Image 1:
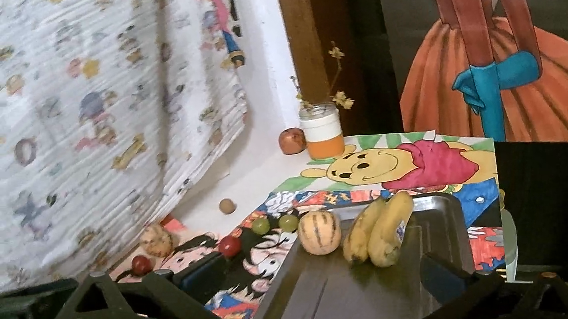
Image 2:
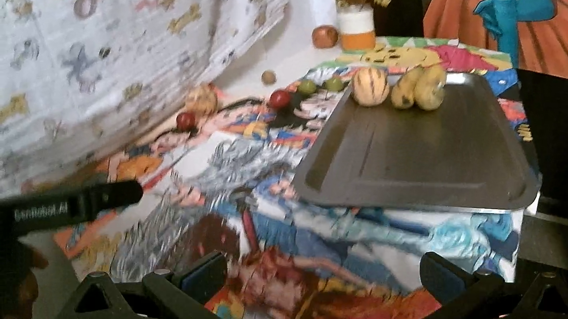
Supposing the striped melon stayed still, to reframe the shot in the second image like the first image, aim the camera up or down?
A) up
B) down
A
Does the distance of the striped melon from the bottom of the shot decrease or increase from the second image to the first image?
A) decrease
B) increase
A
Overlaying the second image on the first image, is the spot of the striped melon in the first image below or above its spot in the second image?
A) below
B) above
A
